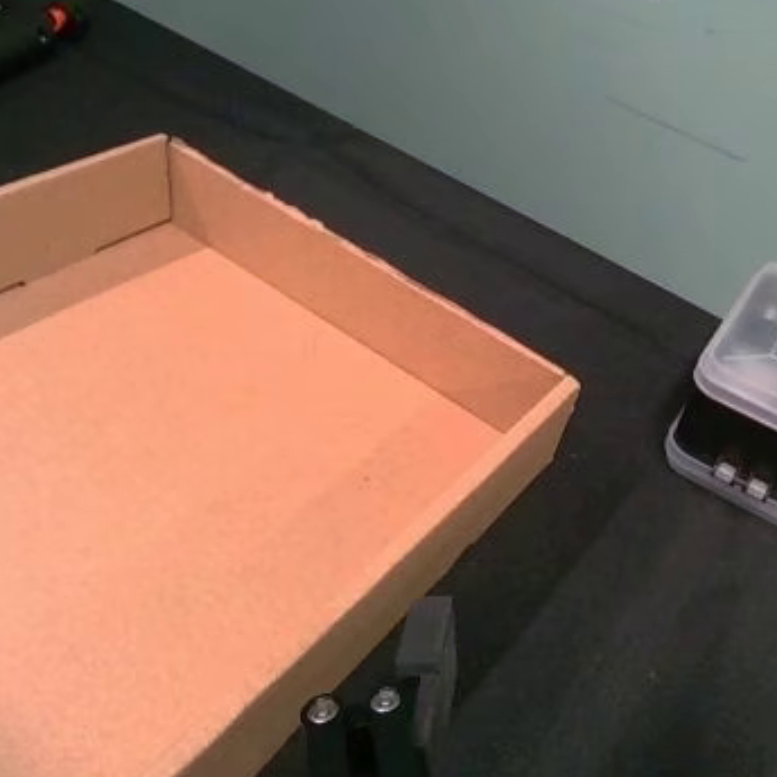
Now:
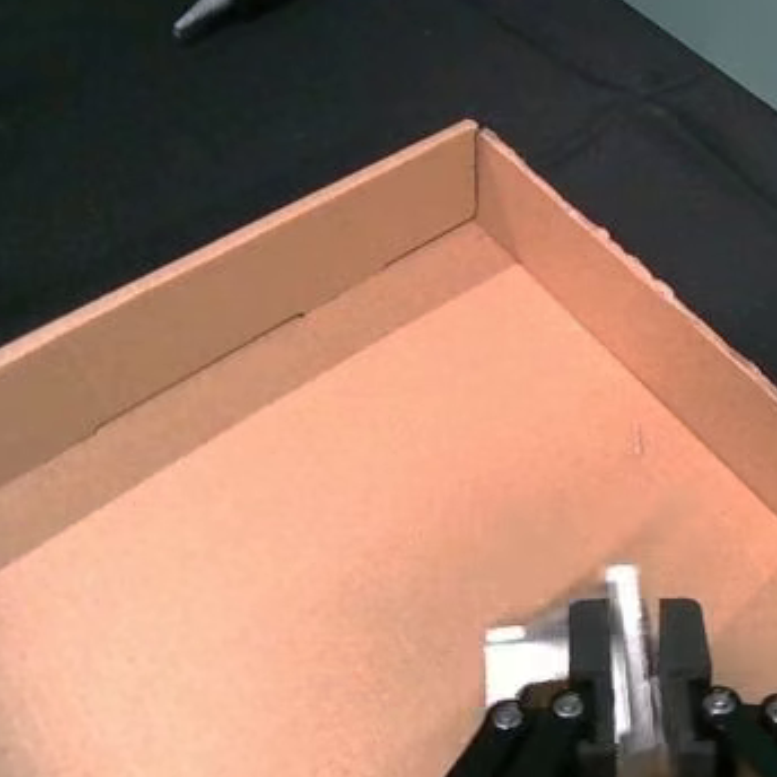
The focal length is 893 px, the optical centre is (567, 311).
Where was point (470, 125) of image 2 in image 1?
[162, 136]
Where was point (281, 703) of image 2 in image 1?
[23, 518]
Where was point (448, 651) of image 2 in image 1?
[165, 475]
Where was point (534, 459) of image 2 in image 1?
[228, 360]
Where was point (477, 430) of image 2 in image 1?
[181, 346]
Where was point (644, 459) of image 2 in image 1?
[316, 355]
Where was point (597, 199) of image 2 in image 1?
hidden
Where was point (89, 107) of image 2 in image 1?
out of view
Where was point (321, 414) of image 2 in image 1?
[46, 344]
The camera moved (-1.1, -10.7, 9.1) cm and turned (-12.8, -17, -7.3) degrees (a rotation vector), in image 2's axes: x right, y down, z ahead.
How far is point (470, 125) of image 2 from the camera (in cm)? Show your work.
In image 1: (162, 136)
Lens distortion: small
With the camera's turn undone = (162, 136) rotated by (12.8, 17, 7.3) degrees = (471, -95)
Shift in y = -95 - 125 = -220 px
Pixels from centre = -95 - 311 = -406 px
Depth = (focal length × move down - pixels from centre × move ahead) / shift = (893 × (-10.7) - (-406) × 9.1) / (-220) = (-9555.1 - (-3694.6)) / (-220) = -5860.5 / (-220) = 26.6 cm
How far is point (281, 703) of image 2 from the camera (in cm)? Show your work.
In image 1: (23, 518)
Lens distortion: small
With the camera's turn undone = (23, 518) rotated by (12.8, 17, 7.3) degrees = (338, 257)
Shift in y = 257 - 703 = -446 px
Pixels from centre = 257 - 311 = -54 px
Depth = (focal length × move down - pixels from centre × move ahead) / shift = (893 × (-10.7) - (-54) × 9.1) / (-446) = (-9555.1 - (-491.4)) / (-446) = -9063.7 / (-446) = 20.3 cm
